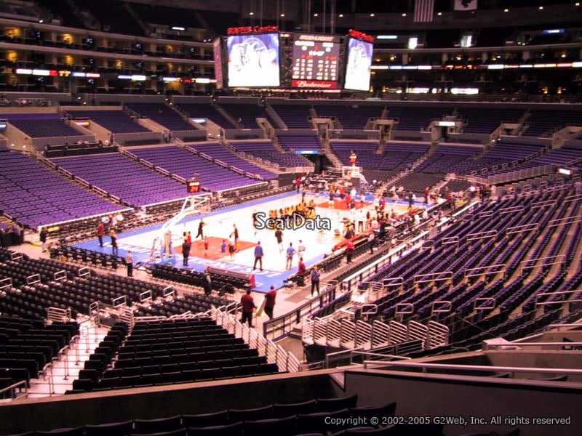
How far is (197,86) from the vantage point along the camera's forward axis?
58906 millimetres

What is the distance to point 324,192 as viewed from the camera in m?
43.4

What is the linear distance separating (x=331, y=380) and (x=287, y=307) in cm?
1163

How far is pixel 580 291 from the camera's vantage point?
11664 mm

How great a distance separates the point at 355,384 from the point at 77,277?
1605cm

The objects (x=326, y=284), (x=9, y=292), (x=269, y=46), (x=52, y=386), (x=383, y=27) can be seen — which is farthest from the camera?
(x=383, y=27)

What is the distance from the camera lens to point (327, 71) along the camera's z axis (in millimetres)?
32656

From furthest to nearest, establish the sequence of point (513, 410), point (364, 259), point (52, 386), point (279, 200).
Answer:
1. point (279, 200)
2. point (364, 259)
3. point (52, 386)
4. point (513, 410)

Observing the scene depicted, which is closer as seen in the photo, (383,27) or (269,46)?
(269,46)

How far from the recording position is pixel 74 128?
40.7 m

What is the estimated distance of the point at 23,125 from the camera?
3719 cm

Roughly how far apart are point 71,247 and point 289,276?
34.6 ft

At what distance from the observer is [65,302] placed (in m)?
16.0

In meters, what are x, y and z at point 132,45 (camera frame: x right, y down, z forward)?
(-16.25, -17.75, 51.41)

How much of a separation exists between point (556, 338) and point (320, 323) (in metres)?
5.77

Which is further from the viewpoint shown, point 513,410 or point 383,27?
point 383,27

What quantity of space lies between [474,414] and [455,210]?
99.8ft

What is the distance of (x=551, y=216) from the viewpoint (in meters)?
22.5

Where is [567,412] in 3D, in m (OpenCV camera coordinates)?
(2.23, 1.57, 4.03)

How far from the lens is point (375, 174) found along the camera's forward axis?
47.5m

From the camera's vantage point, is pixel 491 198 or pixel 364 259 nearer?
pixel 364 259

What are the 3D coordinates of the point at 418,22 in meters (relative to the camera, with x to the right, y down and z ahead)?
(13.57, -20.84, 53.19)

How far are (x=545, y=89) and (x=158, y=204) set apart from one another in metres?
42.4
